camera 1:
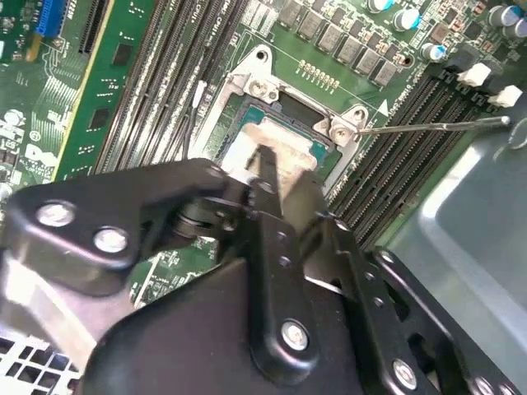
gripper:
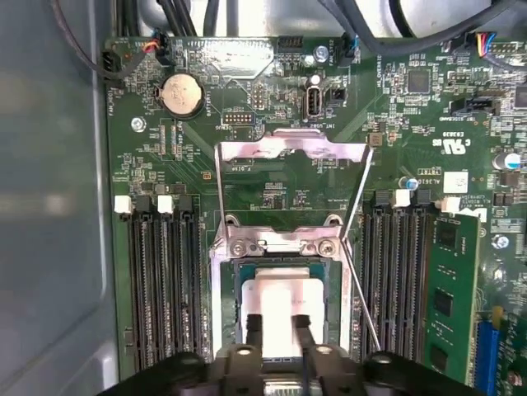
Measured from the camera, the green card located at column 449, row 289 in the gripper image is 15.8 centimetres away.
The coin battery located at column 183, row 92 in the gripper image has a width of 2.3 centimetres.
